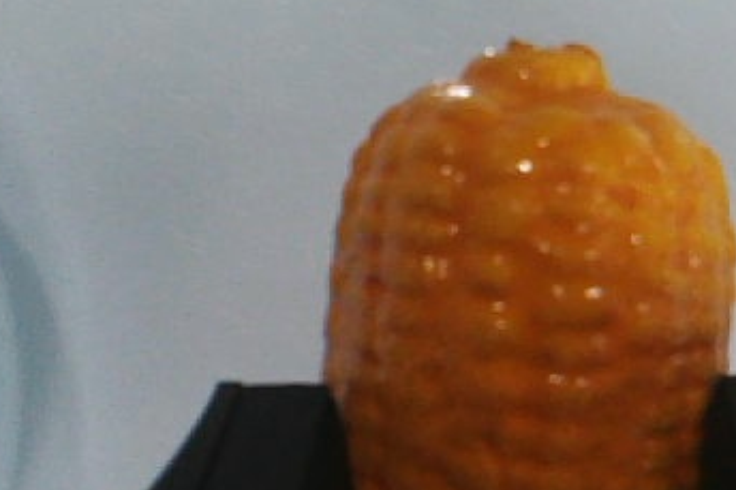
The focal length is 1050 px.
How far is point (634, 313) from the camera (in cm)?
10.2
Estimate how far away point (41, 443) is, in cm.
23.2
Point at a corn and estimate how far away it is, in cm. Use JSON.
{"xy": [531, 274], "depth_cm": 10.0}
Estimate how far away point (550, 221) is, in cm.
10.1
